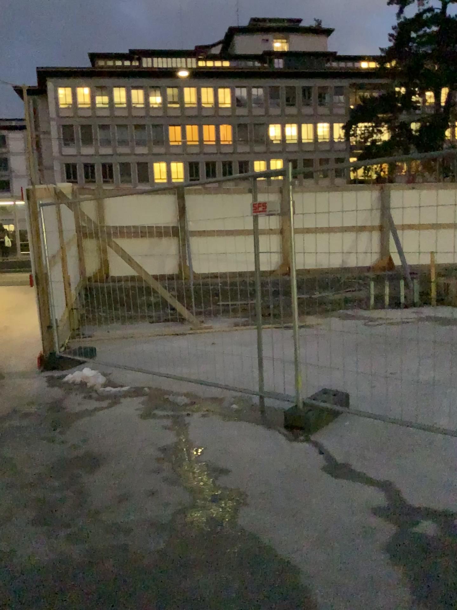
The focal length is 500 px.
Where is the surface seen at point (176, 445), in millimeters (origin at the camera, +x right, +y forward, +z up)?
(-376, 3689, -1077)

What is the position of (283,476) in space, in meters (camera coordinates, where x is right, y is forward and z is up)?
(0.35, 3.16, -1.12)

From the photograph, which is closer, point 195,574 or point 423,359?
point 195,574

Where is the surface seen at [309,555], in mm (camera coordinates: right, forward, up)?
(388, 2389, -1216)

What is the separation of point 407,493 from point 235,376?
6.04 feet

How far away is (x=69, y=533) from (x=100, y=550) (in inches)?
9.7

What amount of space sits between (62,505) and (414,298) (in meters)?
2.54

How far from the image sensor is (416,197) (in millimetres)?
3258

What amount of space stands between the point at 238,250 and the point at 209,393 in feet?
4.58

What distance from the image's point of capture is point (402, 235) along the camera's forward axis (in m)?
3.35

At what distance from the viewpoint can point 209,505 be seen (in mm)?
2846

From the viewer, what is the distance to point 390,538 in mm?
2506

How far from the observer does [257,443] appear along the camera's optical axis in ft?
12.1

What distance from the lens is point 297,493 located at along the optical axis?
116 inches

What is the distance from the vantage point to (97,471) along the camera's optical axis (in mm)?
3293

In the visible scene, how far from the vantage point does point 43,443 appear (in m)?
3.80

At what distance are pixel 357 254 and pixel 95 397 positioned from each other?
2.84 meters

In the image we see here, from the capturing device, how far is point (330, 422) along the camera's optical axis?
13.1ft

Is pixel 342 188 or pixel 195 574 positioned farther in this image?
pixel 342 188

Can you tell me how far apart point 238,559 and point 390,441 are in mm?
1672
